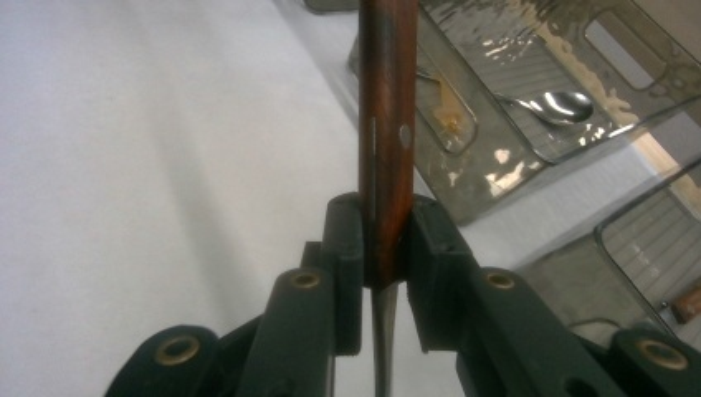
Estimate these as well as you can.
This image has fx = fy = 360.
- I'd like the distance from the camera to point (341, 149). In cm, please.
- About 22.7 centimeters from the camera.
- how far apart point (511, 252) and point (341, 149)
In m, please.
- About 0.129 meters, straight-line.
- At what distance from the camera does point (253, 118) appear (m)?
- 0.217 meters or so.
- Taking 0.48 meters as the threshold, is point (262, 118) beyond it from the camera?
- no
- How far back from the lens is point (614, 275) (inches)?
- Close to 5.7 inches.
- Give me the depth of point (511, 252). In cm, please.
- The camera is 23.3 centimeters from point (511, 252).
